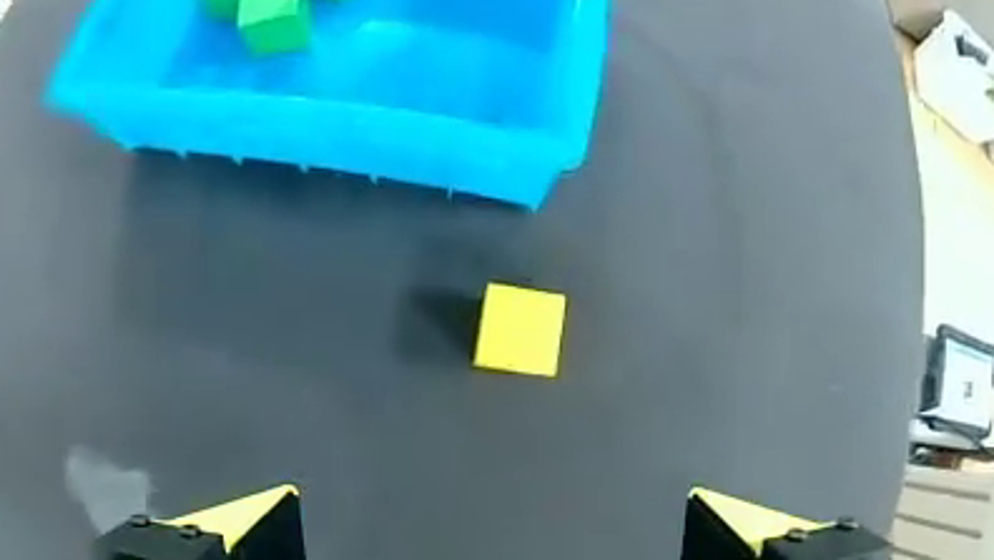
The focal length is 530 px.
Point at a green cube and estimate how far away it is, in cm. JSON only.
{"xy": [274, 6], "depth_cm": 20.4}
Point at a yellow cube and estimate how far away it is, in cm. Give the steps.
Pixel: (520, 325)
Edge pixels: (479, 324), (561, 336)
Span in pixels = sqrt((561 - 479)^2 + (336 - 324)^2) = 83 px
Real span ≈ 3.1 cm
Depth = focal length * real span / span in pixels = 530 * 3.1 / 83 = 19.8 cm
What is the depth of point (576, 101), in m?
0.166
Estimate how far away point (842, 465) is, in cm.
23.2
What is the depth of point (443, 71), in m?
0.238
